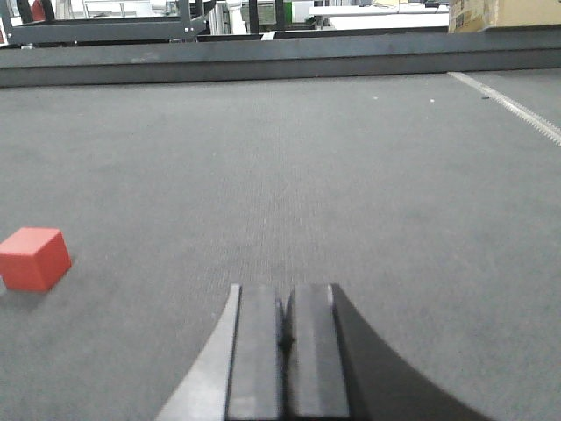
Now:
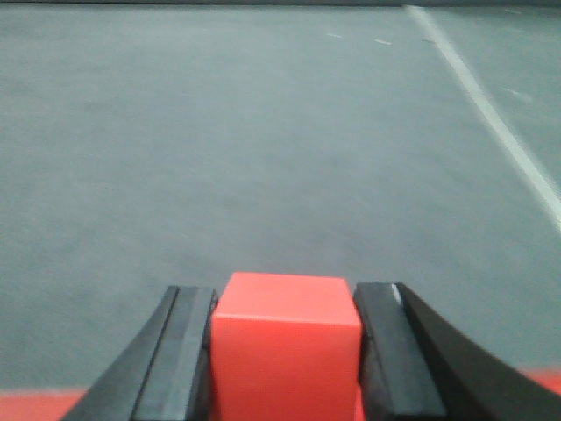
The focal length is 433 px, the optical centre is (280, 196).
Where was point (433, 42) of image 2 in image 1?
[492, 99]
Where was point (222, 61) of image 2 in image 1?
[256, 124]
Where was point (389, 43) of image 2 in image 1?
[442, 102]
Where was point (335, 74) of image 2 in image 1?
[389, 129]
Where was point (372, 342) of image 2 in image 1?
on the gripper
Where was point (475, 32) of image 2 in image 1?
[535, 90]
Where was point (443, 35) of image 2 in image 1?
[501, 93]
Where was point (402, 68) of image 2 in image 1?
[466, 122]
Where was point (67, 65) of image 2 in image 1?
[83, 133]
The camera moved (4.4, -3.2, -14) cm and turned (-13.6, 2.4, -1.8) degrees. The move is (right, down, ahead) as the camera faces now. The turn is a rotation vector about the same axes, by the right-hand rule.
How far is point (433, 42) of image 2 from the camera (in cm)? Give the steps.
Match in image 1: (492, 99)
Lens distortion: small
Without the rotation = (492, 99) rotated by (13.6, -2.4, 1.8) degrees = (491, -7)
Parallax in x = 491 - 433 = 58 px
Pixels from centre = 491 - 280 = 211 px
Depth = (focal length × move right - pixels from centre × move ahead) / parallax = (433 × 4.4 - 211 × (-14)) / 58 = (1905.2 - (-2954)) / 58 = 4859.2 / 58 = 83.8 cm
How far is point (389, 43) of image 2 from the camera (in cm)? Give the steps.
Match in image 1: (442, 102)
Lens distortion: small
Without the rotation = (442, 102) rotated by (13.6, -2.4, 1.8) degrees = (439, -6)
Parallax in x = 439 - 389 = 50 px
Pixels from centre = 439 - 280 = 159 px
Depth = (focal length × move right - pixels from centre × move ahead) / parallax = (433 × 4.4 - 159 × (-14)) / 50 = (1905.2 - (-2226)) / 50 = 4131.2 / 50 = 82.6 cm
